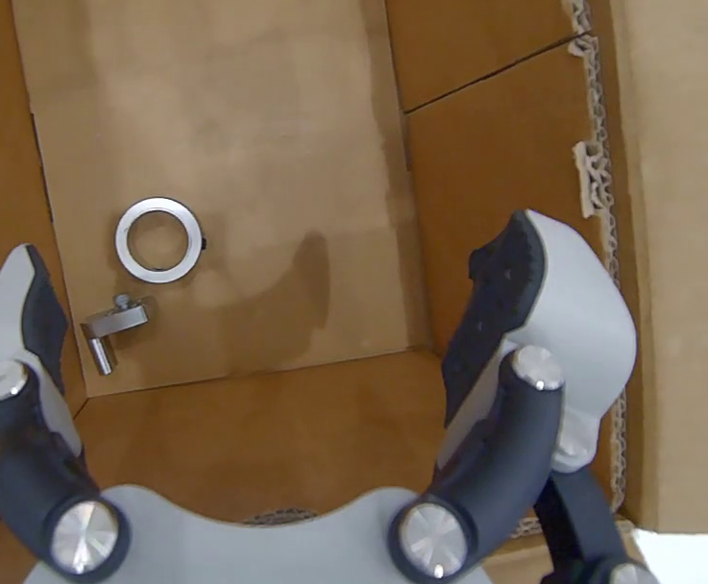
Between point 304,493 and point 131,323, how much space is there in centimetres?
13.2

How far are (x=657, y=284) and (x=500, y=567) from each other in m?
0.10

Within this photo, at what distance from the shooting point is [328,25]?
0.815 ft

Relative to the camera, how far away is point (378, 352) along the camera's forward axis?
0.982 ft

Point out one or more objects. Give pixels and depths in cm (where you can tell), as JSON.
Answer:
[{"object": "flat silver metal ring", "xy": [125, 244]}, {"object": "pin", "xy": [114, 328], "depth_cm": 24.2}]

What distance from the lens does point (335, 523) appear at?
65 mm

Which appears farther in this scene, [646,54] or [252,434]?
[252,434]

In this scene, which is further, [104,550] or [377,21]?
[377,21]

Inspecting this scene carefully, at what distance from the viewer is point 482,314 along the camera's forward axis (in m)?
0.10

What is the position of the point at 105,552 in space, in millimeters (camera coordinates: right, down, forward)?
(-30, 32, 55)

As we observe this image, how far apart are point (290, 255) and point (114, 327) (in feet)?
0.35

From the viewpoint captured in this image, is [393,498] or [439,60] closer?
[393,498]

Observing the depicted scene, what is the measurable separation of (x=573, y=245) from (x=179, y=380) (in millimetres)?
246

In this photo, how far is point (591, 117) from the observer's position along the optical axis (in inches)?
5.23

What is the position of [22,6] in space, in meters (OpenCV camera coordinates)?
(-0.189, -0.162, 0.210)

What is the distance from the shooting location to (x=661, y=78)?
125 millimetres

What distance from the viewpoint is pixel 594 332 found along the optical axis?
88 millimetres

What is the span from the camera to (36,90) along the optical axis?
0.22m
